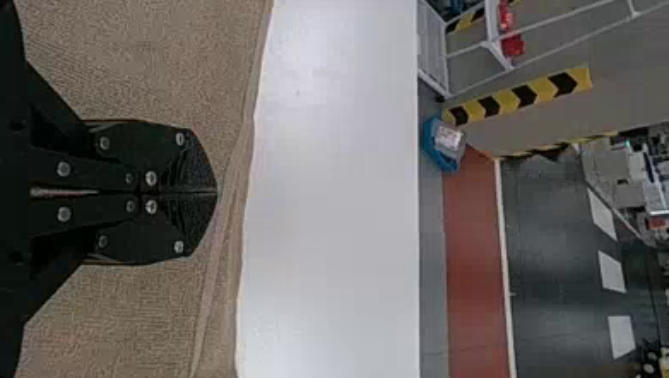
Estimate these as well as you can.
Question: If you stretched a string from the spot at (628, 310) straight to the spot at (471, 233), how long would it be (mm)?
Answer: 6518mm.

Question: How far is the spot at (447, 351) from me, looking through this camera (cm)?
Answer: 193.9cm.

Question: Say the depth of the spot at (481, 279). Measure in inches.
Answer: 93.5in.

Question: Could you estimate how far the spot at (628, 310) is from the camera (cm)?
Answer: 665.1cm.

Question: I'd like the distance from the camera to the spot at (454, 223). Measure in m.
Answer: 2.224m.

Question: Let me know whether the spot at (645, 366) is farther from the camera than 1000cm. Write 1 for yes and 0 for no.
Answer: 0

